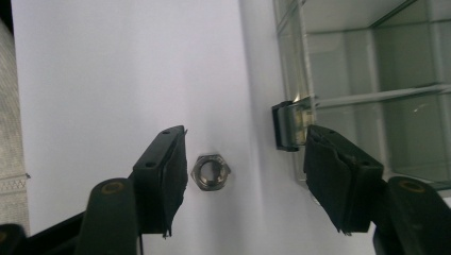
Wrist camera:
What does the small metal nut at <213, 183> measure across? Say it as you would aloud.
Twenty millimetres
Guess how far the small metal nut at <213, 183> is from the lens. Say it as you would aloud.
One hundred thirty-five millimetres
